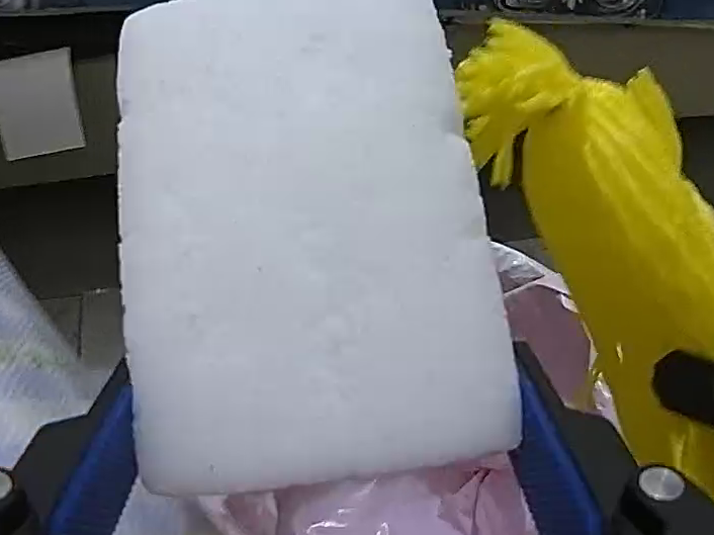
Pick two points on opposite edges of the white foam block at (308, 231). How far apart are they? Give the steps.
Actual size ≈ 6.6 cm
Edge pixels: (121, 258), (482, 206)
Size in pixels = √((482 - 121)² + (258 - 206)²) = 365 px
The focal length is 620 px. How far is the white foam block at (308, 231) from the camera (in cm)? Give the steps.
Depth = focal length × actual size / size in pixels = 620 × 6.6 / 365 = 11.2 cm
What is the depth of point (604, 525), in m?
0.068
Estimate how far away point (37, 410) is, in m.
0.170
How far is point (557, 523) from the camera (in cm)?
7.8
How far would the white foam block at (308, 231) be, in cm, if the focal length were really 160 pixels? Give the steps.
Depth = focal length × actual size / size in pixels = 160 × 6.6 / 365 = 2.9 cm
